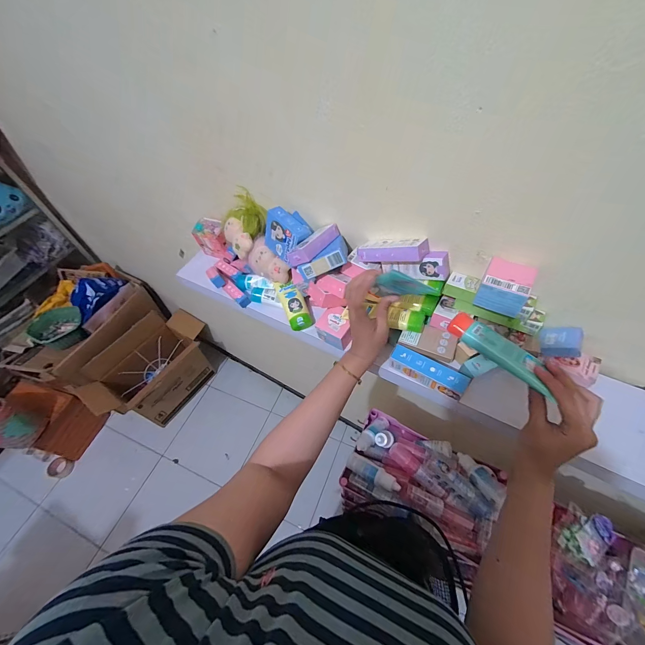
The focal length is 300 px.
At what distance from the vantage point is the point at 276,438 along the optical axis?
0.438 meters

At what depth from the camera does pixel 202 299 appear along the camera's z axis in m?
1.548

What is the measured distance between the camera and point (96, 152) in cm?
125.3

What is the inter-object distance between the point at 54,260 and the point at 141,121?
2.561 feet

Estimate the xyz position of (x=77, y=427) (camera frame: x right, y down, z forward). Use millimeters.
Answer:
(-1081, 465, 1328)

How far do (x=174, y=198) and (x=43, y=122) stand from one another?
48.2 cm

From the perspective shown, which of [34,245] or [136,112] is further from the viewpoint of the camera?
[34,245]

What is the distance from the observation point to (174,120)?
1.200 m

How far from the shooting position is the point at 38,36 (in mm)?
1000

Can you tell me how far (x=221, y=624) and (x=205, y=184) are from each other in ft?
5.149

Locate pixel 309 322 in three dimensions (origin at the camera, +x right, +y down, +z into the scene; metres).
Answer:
(-0.025, 0.000, 0.606)

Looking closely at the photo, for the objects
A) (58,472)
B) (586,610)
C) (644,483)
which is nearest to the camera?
(644,483)

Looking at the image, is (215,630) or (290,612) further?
(290,612)

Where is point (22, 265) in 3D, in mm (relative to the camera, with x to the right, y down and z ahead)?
(-1362, -259, 1370)

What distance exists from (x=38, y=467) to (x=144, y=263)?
1108 millimetres

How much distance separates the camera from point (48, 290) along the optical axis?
1413 millimetres

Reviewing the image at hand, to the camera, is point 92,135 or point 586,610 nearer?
point 586,610

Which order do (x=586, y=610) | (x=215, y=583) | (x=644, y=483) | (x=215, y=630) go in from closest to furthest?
(x=215, y=630), (x=215, y=583), (x=644, y=483), (x=586, y=610)

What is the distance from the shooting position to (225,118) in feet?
4.275

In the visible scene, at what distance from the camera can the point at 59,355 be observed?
4.150 ft

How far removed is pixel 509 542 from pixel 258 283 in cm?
60.1

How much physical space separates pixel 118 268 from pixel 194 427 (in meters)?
0.915

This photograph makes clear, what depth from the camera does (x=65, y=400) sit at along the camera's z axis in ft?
4.411
